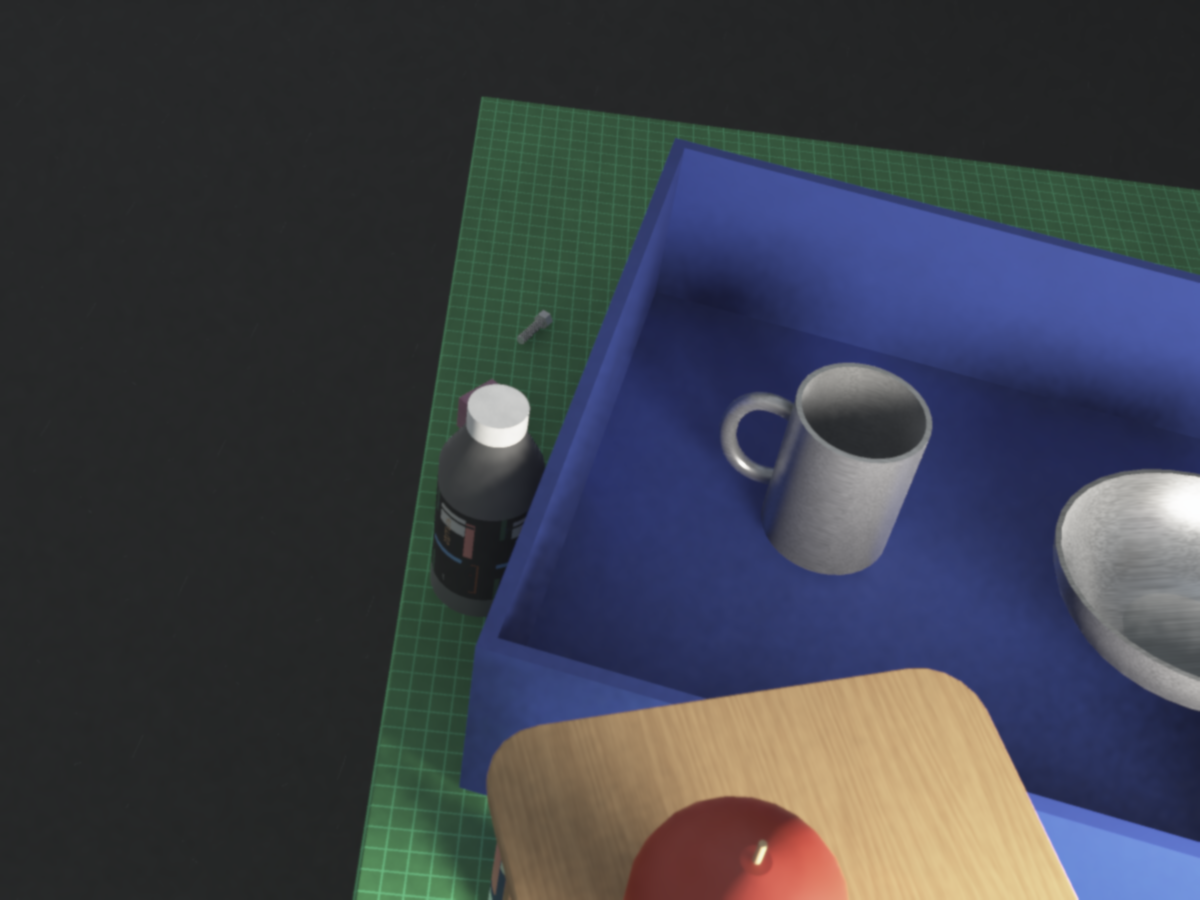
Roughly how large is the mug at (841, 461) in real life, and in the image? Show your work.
True size ≈ 10.7 cm
Endpoints: (763, 502), (930, 416)
Apparent size = √((930 − 763)² + (502 − 416)²) = 188 px
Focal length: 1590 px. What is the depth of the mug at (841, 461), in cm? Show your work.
Distance from the camera = focal length × true size ÷ apparent size = 1590 × 10.7 ÷ 188 = 90.5 cm
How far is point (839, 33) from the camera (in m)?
2.84
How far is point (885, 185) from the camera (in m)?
1.16
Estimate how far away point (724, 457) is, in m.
0.95
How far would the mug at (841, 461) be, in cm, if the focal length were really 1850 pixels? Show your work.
Distance from the camera = focal length × true size ÷ apparent size = 1850 × 10.7 ÷ 188 = 105.3 cm
